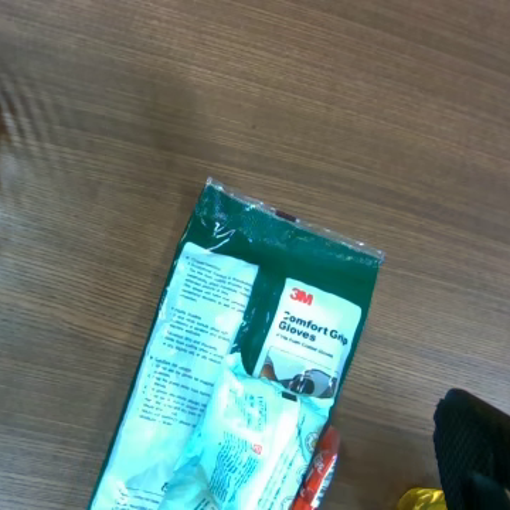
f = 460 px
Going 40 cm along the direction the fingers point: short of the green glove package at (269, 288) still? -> Nope
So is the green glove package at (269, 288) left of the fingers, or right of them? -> Right
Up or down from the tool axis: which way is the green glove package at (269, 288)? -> Down
